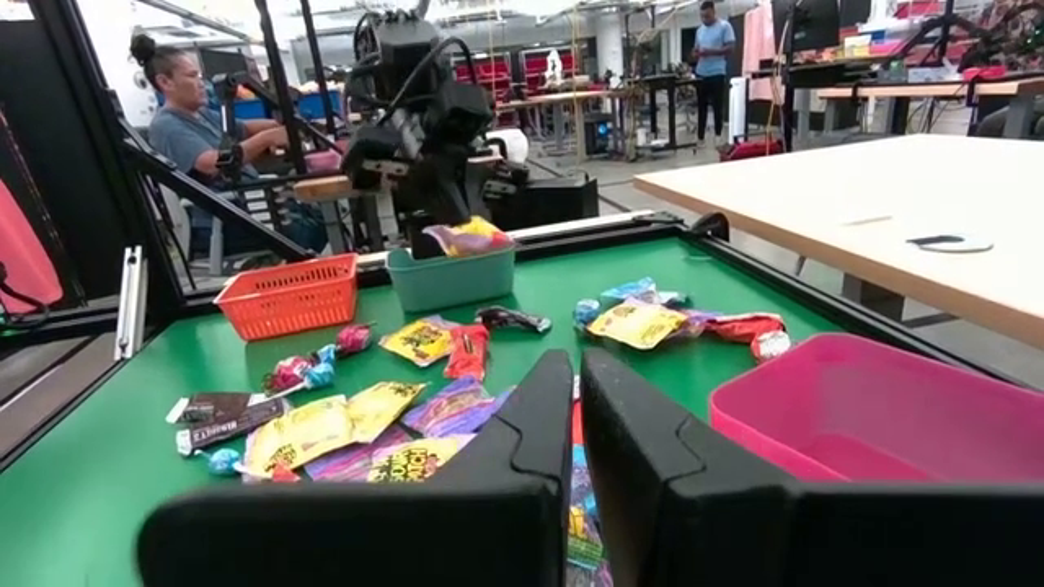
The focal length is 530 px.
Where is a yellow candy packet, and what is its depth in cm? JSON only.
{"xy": [310, 431], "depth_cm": 40.3}
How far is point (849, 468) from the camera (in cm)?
32.3
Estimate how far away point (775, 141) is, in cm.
365.8
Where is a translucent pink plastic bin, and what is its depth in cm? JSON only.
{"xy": [853, 413], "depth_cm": 34.4}
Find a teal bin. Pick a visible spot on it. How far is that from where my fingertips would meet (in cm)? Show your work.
Where the fingertips would meet: pixel (572, 384), depth ≈ 10.9 cm
Teal bin: pixel (441, 282), depth ≈ 64.9 cm
Forward = object depth - fingertip depth = 64.9 - 10.9 = 54.0 cm
Right of the fingertips ≈ -10.8 cm
Down from the fingertips ≈ -3.2 cm
Straight-line distance = sqrt(forward^2 + right^2 + down^2) = sqrt(54.0^2 + (-10.8)^2 + (-3.2)^2) = 55.2 cm
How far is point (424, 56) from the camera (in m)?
0.505
